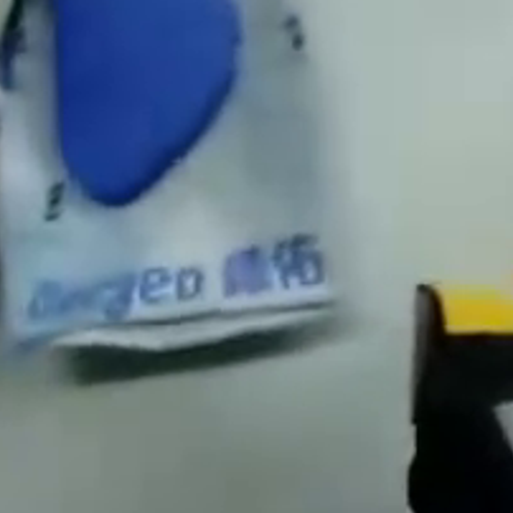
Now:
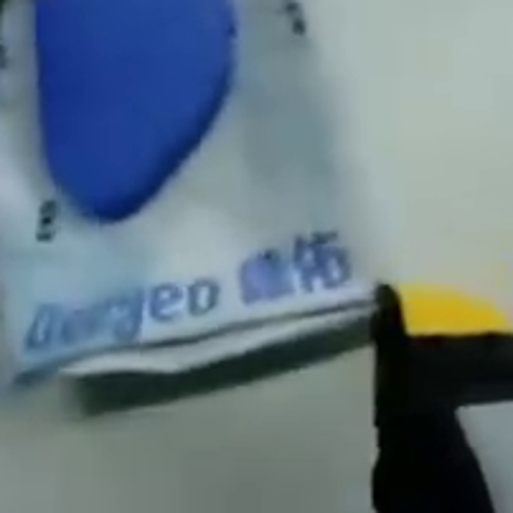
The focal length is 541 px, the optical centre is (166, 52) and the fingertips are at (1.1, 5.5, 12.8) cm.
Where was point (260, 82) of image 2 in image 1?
[259, 94]
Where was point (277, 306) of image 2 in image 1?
[255, 299]
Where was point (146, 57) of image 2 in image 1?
[156, 57]
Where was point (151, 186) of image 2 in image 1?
[153, 175]
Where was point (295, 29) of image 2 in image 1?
[294, 44]
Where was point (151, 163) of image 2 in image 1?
[152, 158]
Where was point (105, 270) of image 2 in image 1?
[103, 252]
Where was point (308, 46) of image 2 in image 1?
[306, 61]
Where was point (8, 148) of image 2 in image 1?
[24, 131]
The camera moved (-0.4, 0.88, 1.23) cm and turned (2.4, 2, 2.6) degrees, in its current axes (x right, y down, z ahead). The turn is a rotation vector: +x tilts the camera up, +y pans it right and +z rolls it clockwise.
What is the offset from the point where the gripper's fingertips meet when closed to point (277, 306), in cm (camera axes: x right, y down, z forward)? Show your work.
Same point in image 1: (255, 299)
Lens distortion: large, but it mostly cancels out here
With the camera's turn undone = (255, 299) rotated by (-2.4, -2, -2.6) degrees = (249, 321)
Disparity in x = 249 − 277 = -28 px
Pixels from centre = 249 − 166 = 83 px
Depth = (focal length × move right − pixels from centre × move ahead) / disparity = (541 × (-0.4) − 83 × 1.23) / (-28) = (-216.4 − 102.09) / (-28) = -318.49 / (-28) = 11.4 cm
Right of the camera ≈ 2.6 cm
Down from the camera ≈ 5.9 cm
Offset = (right, down, depth) − fingertips = (2.6, 5.9, 11.4) − (1.1, 5.5, 12.8) = (1.5, 0.4, -1.4) cm
If I closed now, would that point be between the fingertips? yes
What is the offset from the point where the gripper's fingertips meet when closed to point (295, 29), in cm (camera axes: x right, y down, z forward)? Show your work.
Same point in image 1: (294, 44)
Lens distortion: small
With the camera's turn undone = (294, 44) rotated by (-2.4, -2, -2.6) degrees = (274, 61)
Disparity in y = 61 − 29 = 32 px
Pixels from centre = 61 − 52 = 9 px
Depth = (focal length × move down − pixels from centre × move ahead) / disparity = (541 × 0.88 − 9 × 1.23) / 32 = (476.08 − 11.07) / 32 = 465.01 / 32 = 14.5 cm
Right of the camera = (x − centre x) × depth / focal length = (295 − 166) × 14.5 / 541 = 3.5 cm
Down from the camera = (y − centre y) × depth / focal length = (29 − 52) × 14.5 / 541 = -0.6 cm
Offset = (right, down, depth) − fingertips = (3.5, -0.6, 14.5) − (1.1, 5.5, 12.8) = (2.4, -6.1, 1.7) cm
If I closed now, would that point be between the fingertips? no
